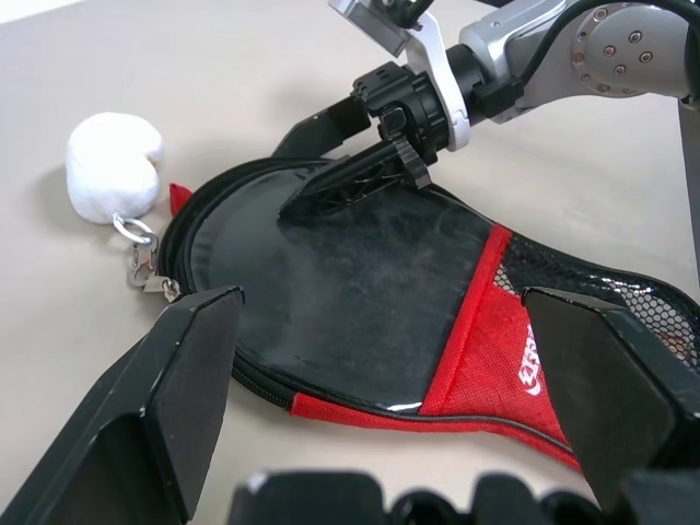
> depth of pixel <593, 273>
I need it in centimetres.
24.6 centimetres.
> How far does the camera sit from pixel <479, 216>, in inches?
10.3 inches.
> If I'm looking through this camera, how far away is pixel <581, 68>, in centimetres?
22.6 centimetres.
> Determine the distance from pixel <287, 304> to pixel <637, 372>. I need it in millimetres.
163 millimetres.
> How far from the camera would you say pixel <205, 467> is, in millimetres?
75 millimetres.
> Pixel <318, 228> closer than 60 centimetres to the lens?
Yep.
